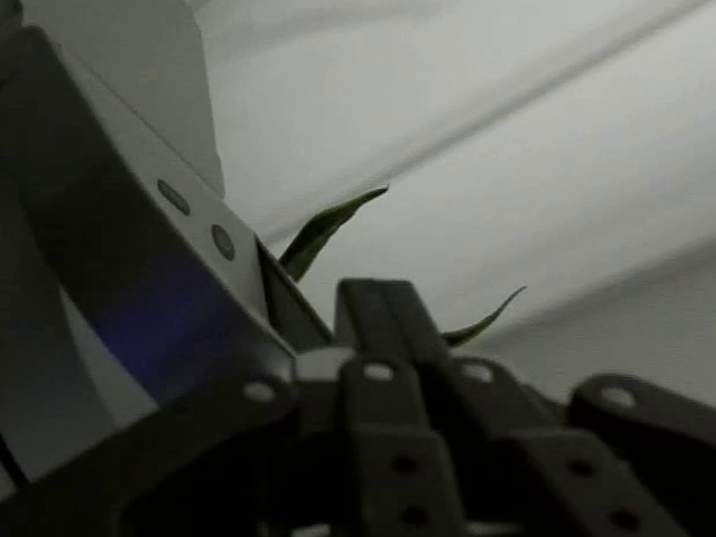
Question: what depth is the surface at x=543, y=97 at
Tell me briefly.
Answer: Estimated at 77.7 cm.

Question: Which is farther away in this picture, the surface at x=100, y=181 or the surface at x=289, y=208? Tell me briefly.
Answer: The surface at x=289, y=208 lies farther out.

Question: Where along the depth axis is the surface at x=86, y=344, counting from the camera? Tell me briefly.
Answer: About 18.2 cm from the camera.

Question: Could you estimate how far the surface at x=35, y=78 is from the camera? Tell me briefly.
Answer: Its depth is about 21.3 cm.

Question: Estimate the camera's range to the surface at x=556, y=160. Tell me briefly.
Answer: It's 84.5 cm away.

Question: i need the depth for the surface at x=688, y=168
Tell me briefly.
Answer: Estimated at 89.4 cm.

Question: I want to know how far the surface at x=100, y=181 is from the surface at x=289, y=208. Tell me briefly.
Answer: That's roughly 62.8 cm.

